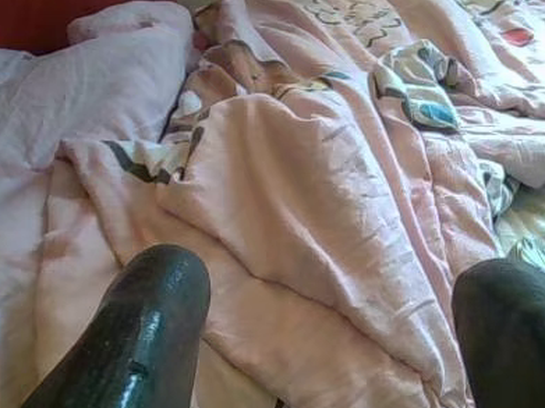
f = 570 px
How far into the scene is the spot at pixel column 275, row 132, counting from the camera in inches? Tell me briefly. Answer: 13.4 in.
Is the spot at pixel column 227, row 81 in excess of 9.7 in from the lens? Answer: yes
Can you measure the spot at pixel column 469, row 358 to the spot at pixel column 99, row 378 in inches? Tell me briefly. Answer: 2.5 in
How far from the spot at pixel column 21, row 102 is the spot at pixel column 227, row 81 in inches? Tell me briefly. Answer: Around 7.7 in, point to point.
